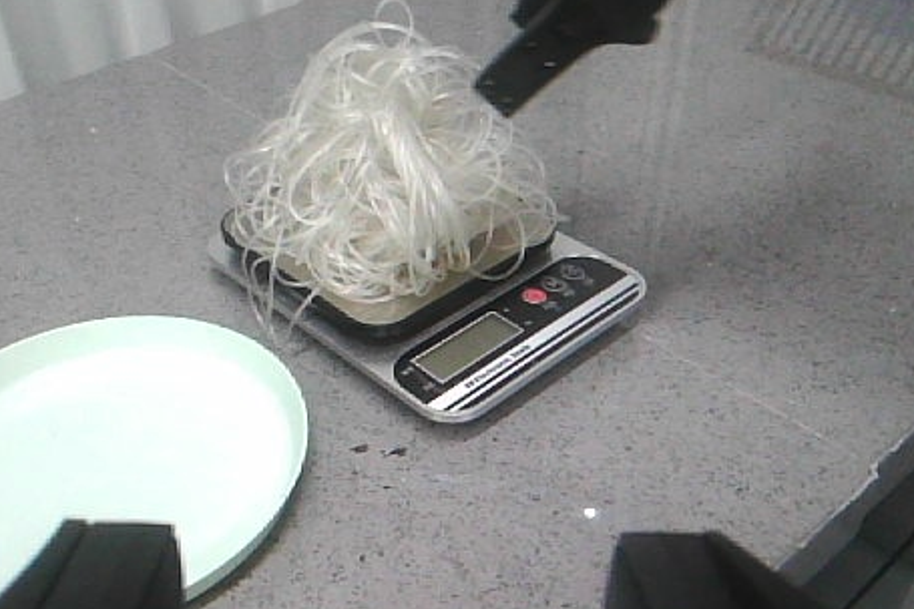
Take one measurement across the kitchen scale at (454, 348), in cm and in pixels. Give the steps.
Physical span ≈ 15.0 cm
Opposite edges: (345, 358), (641, 296)
Span in the image = √((641 - 345)² + (358 - 296)²) = 302 px
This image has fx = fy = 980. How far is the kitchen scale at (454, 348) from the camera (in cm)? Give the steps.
Depth = focal length · physical span / span in the image = 980 · 15.0 / 302 = 48.7 cm
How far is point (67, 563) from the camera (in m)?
0.100
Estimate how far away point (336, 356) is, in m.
0.489
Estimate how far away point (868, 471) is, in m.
0.416
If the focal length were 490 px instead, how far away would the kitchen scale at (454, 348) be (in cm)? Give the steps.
Depth = focal length · physical span / span in the image = 490 · 15.0 / 302 = 24.3 cm
